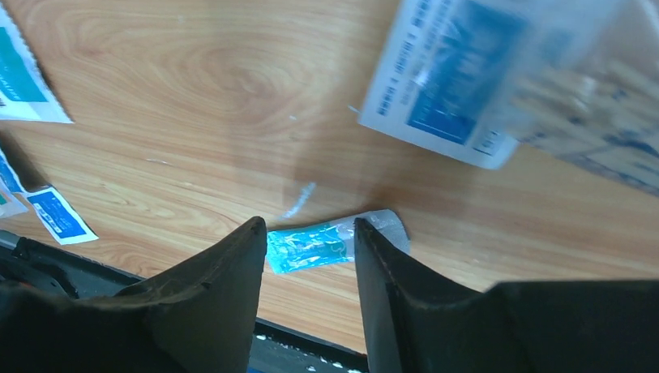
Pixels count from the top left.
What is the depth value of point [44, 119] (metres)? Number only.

0.186

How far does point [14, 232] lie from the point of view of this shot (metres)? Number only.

0.301

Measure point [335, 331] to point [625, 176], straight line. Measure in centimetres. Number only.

16.9

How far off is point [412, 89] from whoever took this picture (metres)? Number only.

0.108

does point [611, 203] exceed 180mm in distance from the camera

nope

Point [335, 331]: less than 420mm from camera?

yep

